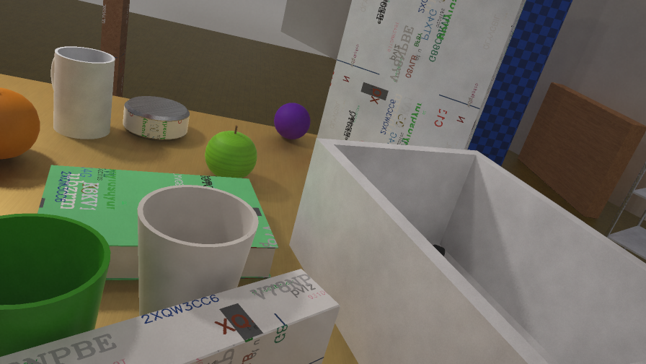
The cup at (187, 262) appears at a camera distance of 28.1 cm.
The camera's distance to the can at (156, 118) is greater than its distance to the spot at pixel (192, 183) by 13.4 cm.
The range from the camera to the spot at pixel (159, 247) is 27.9 cm.
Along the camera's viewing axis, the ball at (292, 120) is 75.1 cm out.
